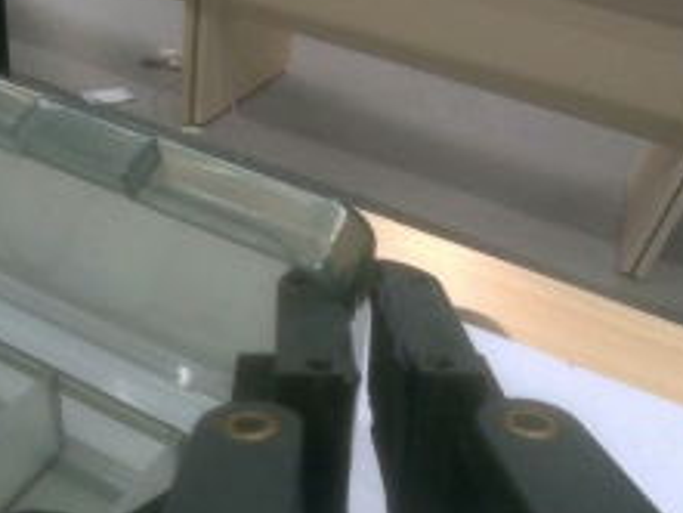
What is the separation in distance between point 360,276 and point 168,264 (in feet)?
0.16

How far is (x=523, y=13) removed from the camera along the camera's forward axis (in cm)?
148.3

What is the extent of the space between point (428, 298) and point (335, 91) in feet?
7.40

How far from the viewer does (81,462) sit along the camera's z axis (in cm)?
22.9

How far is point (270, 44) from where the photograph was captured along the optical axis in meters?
2.11

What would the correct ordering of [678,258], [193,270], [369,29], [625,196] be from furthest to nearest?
[625,196] → [678,258] → [369,29] → [193,270]

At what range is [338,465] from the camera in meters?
0.08

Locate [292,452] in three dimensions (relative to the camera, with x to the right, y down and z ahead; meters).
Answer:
(-0.005, 0.019, 0.064)

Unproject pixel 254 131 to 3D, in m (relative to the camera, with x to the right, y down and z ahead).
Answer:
(-0.253, -0.361, 1.941)

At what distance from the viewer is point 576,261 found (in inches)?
67.23

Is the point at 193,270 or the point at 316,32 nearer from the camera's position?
the point at 193,270

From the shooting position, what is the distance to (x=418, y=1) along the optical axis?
154.8cm

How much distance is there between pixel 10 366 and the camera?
22.0cm

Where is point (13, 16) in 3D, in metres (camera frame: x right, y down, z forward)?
(-1.160, -0.849, 2.312)

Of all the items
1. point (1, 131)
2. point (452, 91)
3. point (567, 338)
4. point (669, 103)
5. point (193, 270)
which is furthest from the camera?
point (452, 91)

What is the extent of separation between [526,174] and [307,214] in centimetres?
203.1

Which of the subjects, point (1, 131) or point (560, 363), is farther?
point (560, 363)

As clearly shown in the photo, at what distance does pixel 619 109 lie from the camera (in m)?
1.52

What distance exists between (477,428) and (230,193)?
50 mm

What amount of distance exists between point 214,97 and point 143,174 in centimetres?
188.8

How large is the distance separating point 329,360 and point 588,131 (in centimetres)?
250.5

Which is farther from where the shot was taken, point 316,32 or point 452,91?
point 452,91

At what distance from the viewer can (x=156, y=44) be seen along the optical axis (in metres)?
2.32
